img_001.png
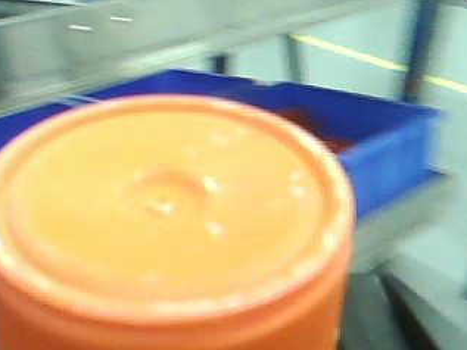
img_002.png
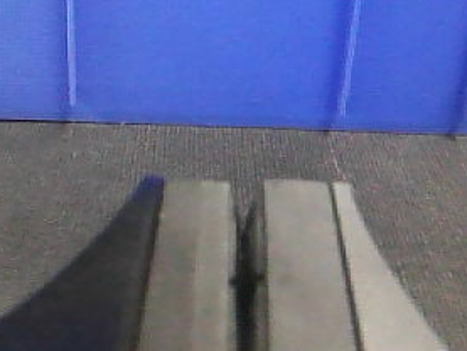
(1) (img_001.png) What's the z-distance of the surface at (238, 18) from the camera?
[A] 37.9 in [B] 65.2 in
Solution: [A] 37.9 in
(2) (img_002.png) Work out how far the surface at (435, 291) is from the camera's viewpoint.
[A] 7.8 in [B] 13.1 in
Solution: [B] 13.1 in
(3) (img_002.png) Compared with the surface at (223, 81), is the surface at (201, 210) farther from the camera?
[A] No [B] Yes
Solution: [A] No
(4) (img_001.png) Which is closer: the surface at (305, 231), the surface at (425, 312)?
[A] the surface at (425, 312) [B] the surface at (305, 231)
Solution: [B] the surface at (305, 231)
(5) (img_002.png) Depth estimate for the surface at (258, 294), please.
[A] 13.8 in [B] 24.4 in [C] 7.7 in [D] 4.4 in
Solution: [D] 4.4 in
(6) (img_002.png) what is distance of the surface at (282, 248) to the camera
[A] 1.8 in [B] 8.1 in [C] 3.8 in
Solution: [C] 3.8 in
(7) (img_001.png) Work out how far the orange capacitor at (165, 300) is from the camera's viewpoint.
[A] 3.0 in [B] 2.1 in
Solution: [A] 3.0 in
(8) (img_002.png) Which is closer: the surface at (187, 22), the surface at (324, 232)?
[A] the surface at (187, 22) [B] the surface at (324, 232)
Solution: [B] the surface at (324, 232)
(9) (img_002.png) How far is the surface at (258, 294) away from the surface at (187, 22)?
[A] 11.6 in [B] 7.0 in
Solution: [A] 11.6 in
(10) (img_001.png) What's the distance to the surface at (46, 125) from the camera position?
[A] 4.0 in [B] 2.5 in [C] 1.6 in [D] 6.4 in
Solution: [A] 4.0 in
